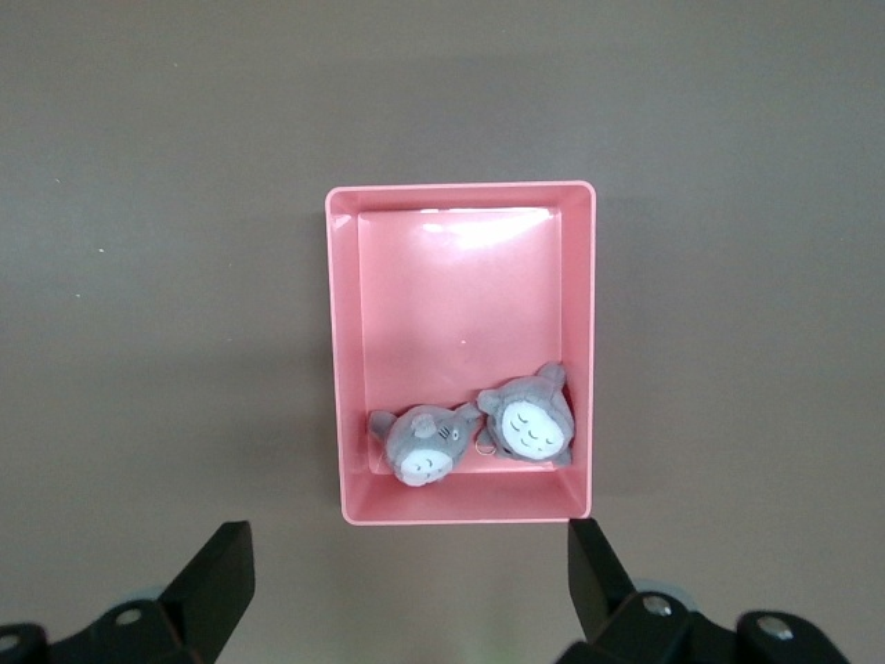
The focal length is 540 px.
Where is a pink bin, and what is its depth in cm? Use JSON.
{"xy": [462, 282], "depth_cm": 58.4}
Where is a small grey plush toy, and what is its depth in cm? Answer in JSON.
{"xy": [530, 425], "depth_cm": 53.1}
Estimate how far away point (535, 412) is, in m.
0.530
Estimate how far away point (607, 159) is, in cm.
56.3
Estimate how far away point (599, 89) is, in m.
0.554
